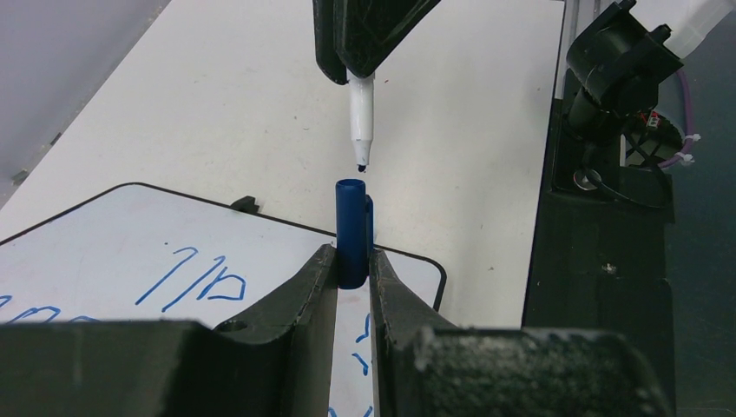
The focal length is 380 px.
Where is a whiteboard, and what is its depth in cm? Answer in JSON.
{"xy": [149, 254], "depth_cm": 36.6}
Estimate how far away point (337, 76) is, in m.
0.13
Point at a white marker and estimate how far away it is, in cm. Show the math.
Location: (361, 84)
Opposite edges: (361, 78), (361, 171)
Size in the image = 171 - 78 = 93 px
Actual size ~ 3.3 cm
Distance from the camera = focal length * actual size / size in the image = 380 * 3.3 / 93 = 13.5 cm
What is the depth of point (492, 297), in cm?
39.0
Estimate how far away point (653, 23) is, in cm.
33.0
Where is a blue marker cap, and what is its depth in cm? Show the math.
Location: (353, 201)
Opposite edges: (354, 179), (354, 288)
Size in the image = 288 - 179 = 109 px
Actual size ~ 4.1 cm
Distance from the camera = focal length * actual size / size in the image = 380 * 4.1 / 109 = 14.3 cm
